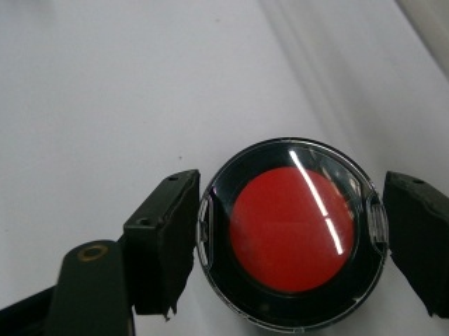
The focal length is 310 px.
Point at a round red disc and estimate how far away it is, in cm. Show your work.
Pixel: (291, 219)
Edges: (291, 167), (291, 291)
Size in pixels = 291 − 167 = 124 px
Actual size ≈ 3.4 cm
Distance = focal length × actual size / size in pixels = 310 × 3.4 / 124 = 8.5 cm
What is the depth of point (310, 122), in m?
0.134
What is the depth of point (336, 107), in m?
0.136
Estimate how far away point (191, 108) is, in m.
0.138
